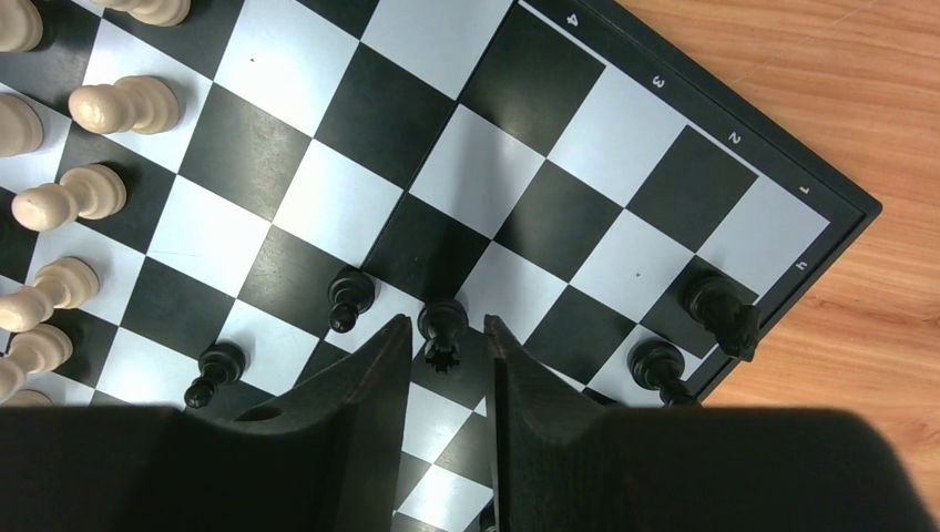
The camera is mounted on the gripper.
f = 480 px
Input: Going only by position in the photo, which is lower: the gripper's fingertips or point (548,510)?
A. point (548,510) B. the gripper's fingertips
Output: A.
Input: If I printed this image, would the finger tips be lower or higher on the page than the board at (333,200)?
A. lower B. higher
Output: A.
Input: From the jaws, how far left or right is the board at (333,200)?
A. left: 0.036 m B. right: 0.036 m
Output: A.
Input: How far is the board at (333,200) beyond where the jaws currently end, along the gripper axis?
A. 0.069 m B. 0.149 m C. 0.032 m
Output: C.
